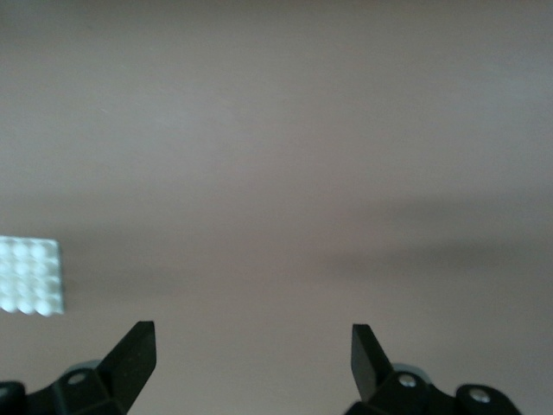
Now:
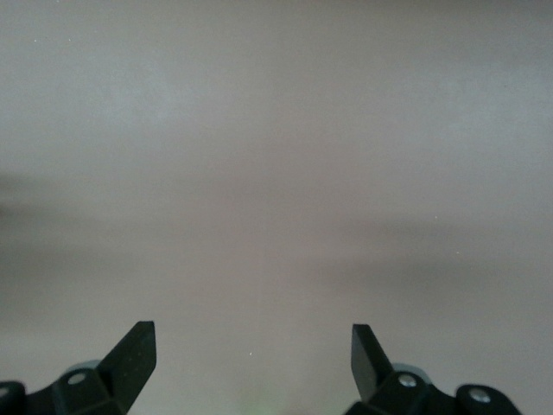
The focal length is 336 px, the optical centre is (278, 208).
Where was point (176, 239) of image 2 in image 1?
[267, 302]
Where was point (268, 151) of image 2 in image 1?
[364, 193]
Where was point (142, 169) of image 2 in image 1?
[222, 229]
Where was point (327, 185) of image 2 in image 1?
[440, 223]
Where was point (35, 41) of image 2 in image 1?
[102, 108]
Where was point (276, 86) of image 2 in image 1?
[367, 117]
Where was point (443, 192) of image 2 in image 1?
out of view
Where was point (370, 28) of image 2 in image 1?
[476, 30]
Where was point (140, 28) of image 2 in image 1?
[206, 77]
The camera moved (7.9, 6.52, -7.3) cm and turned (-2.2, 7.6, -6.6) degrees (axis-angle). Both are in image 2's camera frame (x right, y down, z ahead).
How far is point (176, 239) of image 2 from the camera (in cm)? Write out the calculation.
In image 1: (267, 302)
Lens distortion: small
Corrected for the turn = (267, 302) rotated by (2.2, -7.6, 6.6) degrees = (212, 285)
Disparity in y = 285 - 239 = 46 px
Pixels from centre = 285 - 208 = 77 px
Depth = (focal length · move down - pixels from centre · move ahead) / disparity = (336 · 6.52 - 77 · (-7.3)) / 46 = (2190.72 - (-562.1)) / 46 = 2752.82 / 46 = 59.8 cm
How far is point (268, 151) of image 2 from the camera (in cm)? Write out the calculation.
In image 1: (364, 193)
Lens distortion: small
Corrected for the turn = (364, 193) rotated by (2.2, -7.6, 6.6) degrees = (320, 188)
Disparity in x = 320 - 268 = 52 px
Pixels from centre = 320 - 278 = 42 px
Depth = (focal length · move right - pixels from centre · move ahead) / disparity = (336 · 7.9 - 42 · (-7.3)) / 52 = (2654.4 - (-306.6)) / 52 = 2961 / 52 = 56.9 cm
